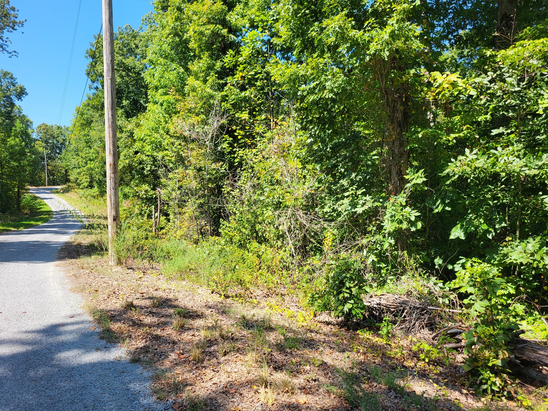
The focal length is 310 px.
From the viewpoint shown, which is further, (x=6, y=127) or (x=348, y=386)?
(x=6, y=127)

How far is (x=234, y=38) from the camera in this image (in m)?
13.6

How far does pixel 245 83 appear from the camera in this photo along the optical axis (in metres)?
12.7

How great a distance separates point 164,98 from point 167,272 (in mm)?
11052

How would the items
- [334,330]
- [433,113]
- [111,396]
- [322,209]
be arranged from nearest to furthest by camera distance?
[111,396]
[334,330]
[433,113]
[322,209]

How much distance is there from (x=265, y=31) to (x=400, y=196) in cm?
942

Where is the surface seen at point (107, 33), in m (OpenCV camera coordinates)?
(-4.13, -4.27, 7.60)

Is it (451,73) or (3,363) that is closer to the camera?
(3,363)

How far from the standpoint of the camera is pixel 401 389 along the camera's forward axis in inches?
135

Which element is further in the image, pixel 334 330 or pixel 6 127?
pixel 6 127

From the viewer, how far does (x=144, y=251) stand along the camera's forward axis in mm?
9352

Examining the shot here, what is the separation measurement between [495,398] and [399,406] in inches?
53.7

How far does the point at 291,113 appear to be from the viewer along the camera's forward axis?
9133mm

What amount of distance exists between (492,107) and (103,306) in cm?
752

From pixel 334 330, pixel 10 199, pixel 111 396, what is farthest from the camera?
pixel 10 199

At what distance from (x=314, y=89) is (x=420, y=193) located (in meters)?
3.15

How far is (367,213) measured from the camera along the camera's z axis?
254 inches

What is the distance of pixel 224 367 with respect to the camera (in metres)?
3.69

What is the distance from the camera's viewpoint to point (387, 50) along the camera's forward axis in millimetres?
5332

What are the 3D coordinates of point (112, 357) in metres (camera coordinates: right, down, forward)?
(-2.01, 1.90, 3.82)

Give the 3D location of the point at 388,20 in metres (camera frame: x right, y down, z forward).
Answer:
(2.09, -3.37, 5.57)

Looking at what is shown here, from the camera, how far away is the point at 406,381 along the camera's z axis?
3752 millimetres

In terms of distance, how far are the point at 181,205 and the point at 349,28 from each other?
9.25 metres
